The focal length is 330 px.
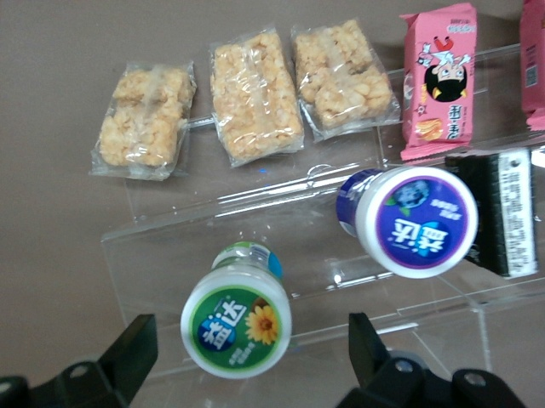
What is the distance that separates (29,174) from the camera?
0.32 m

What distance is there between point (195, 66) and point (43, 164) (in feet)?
0.58

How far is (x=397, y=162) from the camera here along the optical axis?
286 millimetres

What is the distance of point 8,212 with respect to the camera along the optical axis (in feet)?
1.05

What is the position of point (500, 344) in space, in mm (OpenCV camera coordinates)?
(235, 147, 341)

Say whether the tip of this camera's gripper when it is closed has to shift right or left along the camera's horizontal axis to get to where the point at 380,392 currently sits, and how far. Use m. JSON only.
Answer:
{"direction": "right", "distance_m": 0.036}

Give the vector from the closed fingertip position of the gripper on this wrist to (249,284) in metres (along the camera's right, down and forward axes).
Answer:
(-0.003, -0.015, 0.003)

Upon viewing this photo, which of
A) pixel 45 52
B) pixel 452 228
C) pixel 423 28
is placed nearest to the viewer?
pixel 452 228

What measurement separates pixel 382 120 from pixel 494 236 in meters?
0.12

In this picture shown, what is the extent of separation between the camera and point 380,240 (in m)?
0.16

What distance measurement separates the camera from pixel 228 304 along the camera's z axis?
158 millimetres

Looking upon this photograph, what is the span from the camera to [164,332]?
33.5 centimetres

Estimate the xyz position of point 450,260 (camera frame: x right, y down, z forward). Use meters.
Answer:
(0.085, 0.027, 0.158)

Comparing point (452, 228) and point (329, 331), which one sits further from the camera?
point (329, 331)

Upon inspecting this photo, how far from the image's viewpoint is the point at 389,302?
1.099 ft

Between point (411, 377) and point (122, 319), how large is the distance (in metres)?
0.32

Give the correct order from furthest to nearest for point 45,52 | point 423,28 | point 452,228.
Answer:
point 45,52 > point 423,28 > point 452,228

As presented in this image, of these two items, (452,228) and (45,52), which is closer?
(452,228)

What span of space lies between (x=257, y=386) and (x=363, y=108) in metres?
0.29

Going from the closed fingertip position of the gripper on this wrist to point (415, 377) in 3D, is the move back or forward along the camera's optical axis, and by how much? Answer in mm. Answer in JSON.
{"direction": "back", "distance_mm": 65}

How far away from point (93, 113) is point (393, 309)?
358mm

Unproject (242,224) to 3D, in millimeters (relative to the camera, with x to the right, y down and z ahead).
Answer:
(-33, 20, 325)

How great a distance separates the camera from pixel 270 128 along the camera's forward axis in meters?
0.27

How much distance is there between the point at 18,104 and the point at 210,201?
0.21 meters

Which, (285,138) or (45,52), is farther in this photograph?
(45,52)

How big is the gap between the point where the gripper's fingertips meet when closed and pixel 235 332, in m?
0.01

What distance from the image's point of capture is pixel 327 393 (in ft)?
1.13
